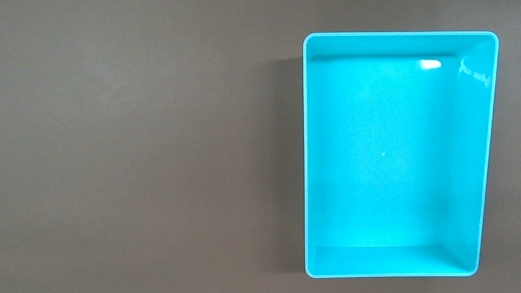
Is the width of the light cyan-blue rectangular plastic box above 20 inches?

no

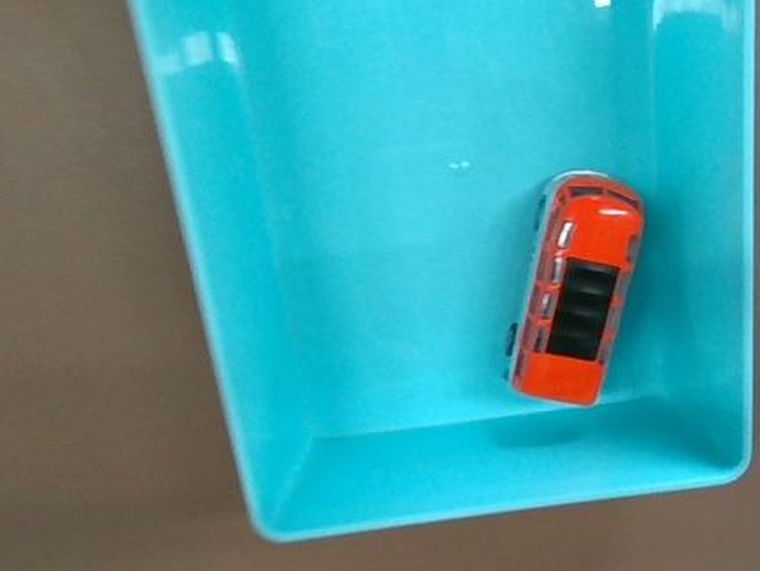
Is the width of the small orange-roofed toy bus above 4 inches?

no

